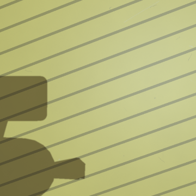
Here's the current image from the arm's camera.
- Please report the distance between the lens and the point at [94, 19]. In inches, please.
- 9.4 in from the camera.
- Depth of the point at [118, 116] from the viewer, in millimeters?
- Somewhere near 244 mm.
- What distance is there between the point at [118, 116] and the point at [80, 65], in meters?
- roughly 0.065 m
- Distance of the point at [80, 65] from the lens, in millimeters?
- Approximately 241 mm.
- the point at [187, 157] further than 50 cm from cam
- No.
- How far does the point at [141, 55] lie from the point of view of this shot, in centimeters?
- It's 24.1 cm away.
